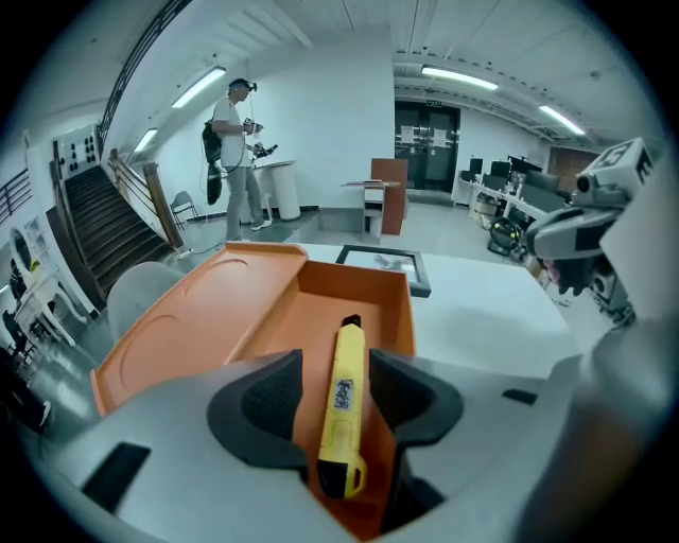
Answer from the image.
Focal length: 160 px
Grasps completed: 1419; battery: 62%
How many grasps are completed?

1419 grasps

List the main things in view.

Box, yellow tool, gripper, table, frame, person, stairs, chair, desks

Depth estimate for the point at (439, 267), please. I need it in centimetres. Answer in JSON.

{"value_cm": 27}

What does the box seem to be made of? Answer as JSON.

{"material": "plastic"}

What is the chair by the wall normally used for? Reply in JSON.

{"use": "sitting on"}

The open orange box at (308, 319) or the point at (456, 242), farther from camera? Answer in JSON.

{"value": "point at (456, 242)"}

